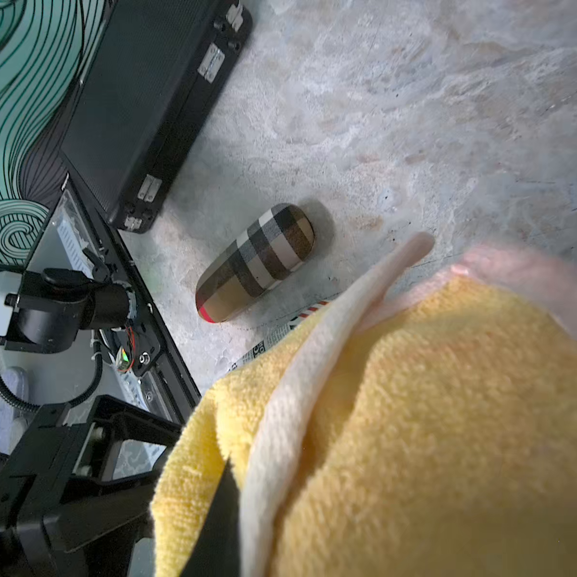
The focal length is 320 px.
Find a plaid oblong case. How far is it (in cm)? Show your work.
Location: (257, 262)
Endpoints: (198, 311), (308, 217)
Size in the image = √((308 - 198)² + (311 - 217)²) = 145 px
True size ≈ 15.6 cm
Distance = focal length · true size / size in the image = 320 · 15.6 / 145 = 34.4 cm
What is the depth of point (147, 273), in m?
0.48
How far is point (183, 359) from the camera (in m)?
0.43
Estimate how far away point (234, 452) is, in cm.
8.0
